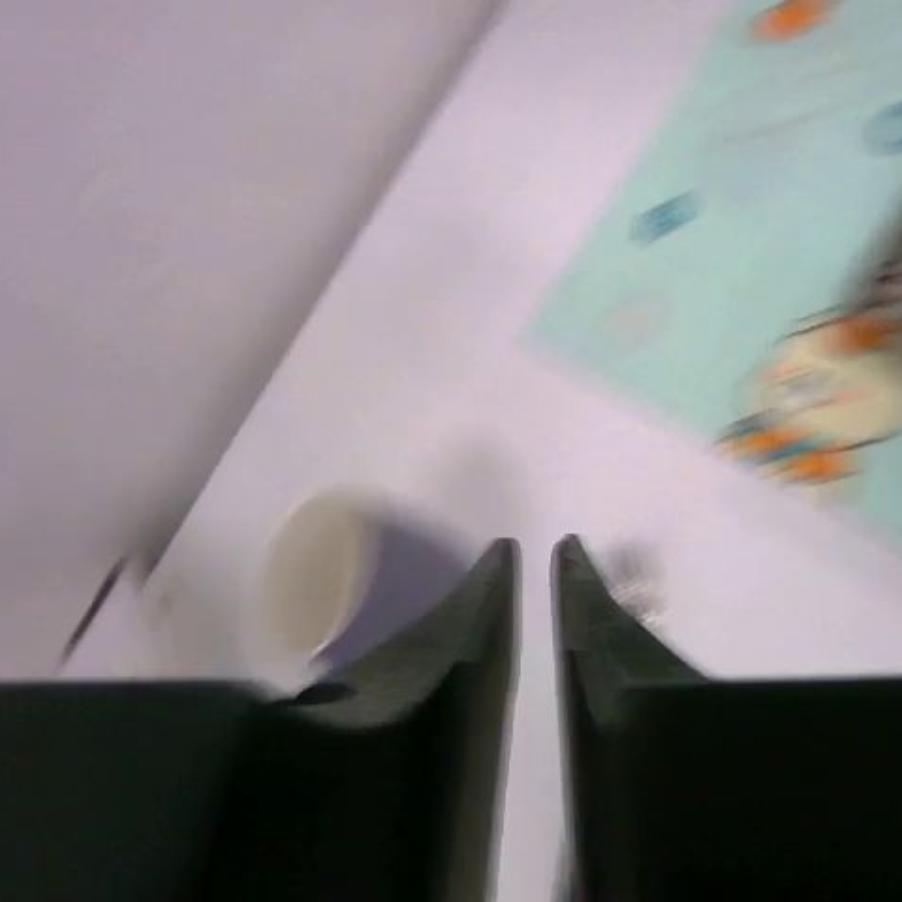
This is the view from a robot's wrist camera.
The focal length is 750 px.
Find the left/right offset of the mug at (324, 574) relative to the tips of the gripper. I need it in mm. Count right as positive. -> -106
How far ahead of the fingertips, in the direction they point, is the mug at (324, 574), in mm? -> 101
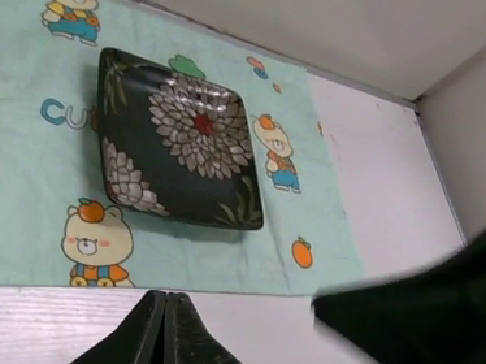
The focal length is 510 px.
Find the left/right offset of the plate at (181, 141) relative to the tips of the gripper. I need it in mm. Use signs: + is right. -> +4
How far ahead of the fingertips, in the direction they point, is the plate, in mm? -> 361
